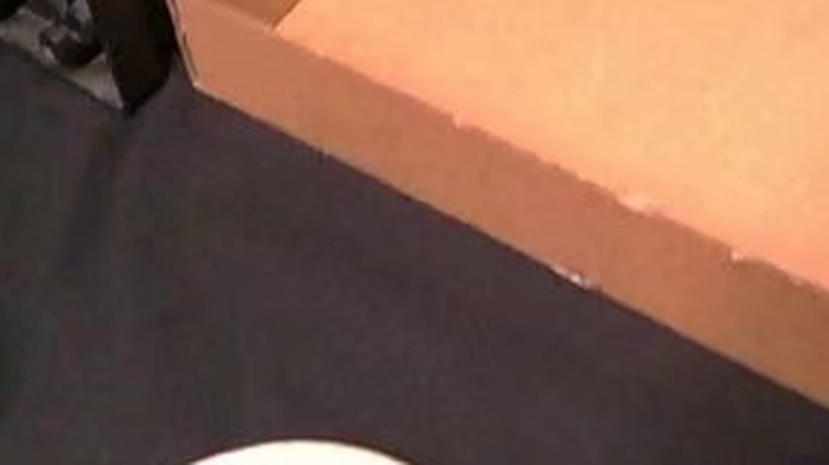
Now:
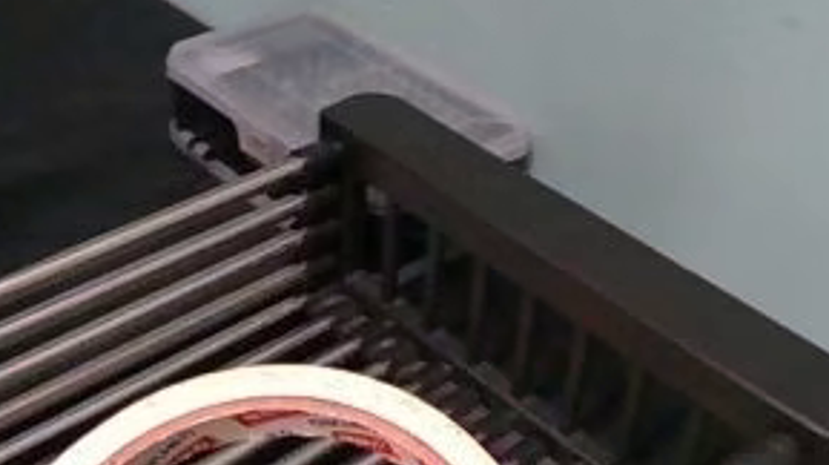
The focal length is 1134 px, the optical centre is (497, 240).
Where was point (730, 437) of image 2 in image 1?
out of view
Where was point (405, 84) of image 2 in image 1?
out of view
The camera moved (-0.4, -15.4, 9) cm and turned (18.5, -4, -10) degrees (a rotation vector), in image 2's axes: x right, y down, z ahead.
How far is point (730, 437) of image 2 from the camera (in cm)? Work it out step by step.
Match in image 1: out of view, so can't triangulate
Depth by eye ≈ 32.5 cm
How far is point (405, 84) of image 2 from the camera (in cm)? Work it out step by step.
Match in image 1: out of view, so can't triangulate
Depth by eye ≈ 51.5 cm
